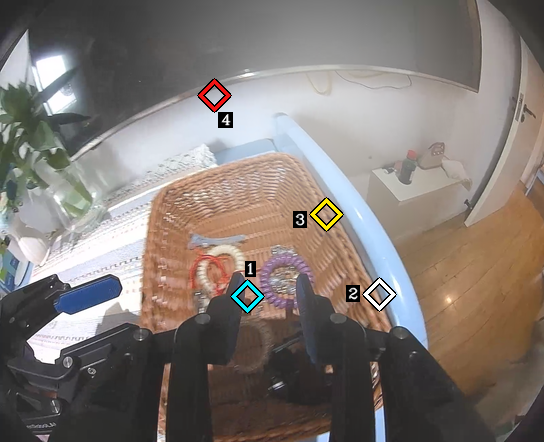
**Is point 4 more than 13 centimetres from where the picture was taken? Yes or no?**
yes

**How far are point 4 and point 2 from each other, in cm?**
around 39.6 centimetres

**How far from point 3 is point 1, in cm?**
around 11.0 centimetres

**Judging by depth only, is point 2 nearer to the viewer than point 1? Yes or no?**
yes

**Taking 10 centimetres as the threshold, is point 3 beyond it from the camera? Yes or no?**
yes

